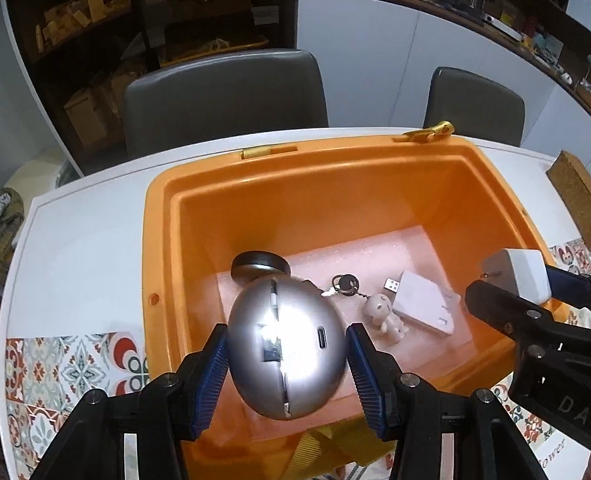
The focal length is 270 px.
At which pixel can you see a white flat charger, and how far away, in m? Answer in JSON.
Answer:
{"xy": [426, 301], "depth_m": 0.244}

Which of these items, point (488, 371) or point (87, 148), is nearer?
point (488, 371)

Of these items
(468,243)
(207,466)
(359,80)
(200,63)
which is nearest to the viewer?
(207,466)

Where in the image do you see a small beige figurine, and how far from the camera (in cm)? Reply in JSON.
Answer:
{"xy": [385, 314], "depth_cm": 22.9}

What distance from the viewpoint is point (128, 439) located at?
0.582 feet

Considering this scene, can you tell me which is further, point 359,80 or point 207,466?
point 359,80

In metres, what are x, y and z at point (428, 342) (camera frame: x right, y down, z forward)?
(0.140, 0.104, 0.239)

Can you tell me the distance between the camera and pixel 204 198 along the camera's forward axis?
0.181 m

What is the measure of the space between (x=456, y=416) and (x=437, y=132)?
0.676ft

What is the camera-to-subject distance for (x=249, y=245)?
0.805 ft

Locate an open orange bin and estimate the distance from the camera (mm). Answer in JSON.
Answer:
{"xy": [161, 236], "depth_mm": 140}

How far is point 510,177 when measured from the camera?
1.403 feet

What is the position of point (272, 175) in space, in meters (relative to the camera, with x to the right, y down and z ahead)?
(-0.016, -0.046, 0.186)

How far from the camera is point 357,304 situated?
0.858ft

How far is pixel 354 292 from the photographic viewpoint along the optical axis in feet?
0.856

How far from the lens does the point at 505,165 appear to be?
0.449m

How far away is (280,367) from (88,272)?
33.0 centimetres

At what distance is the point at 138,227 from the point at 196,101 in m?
0.249

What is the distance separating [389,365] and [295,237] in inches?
7.21

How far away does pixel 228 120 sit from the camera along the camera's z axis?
1.458ft
